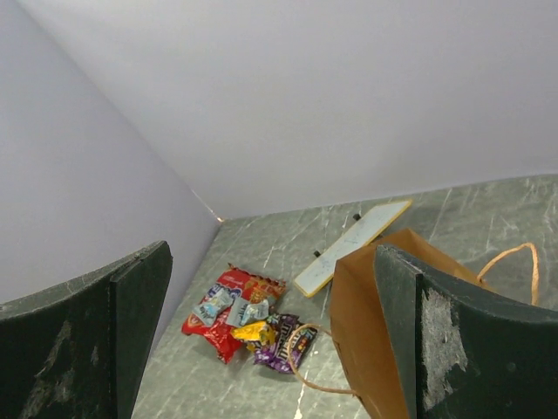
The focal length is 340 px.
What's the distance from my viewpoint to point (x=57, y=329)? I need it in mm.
76
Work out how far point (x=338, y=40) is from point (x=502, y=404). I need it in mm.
734
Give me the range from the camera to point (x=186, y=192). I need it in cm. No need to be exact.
119
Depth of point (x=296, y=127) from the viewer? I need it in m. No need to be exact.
0.89
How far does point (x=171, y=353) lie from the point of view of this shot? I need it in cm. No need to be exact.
93
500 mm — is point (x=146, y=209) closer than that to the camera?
No
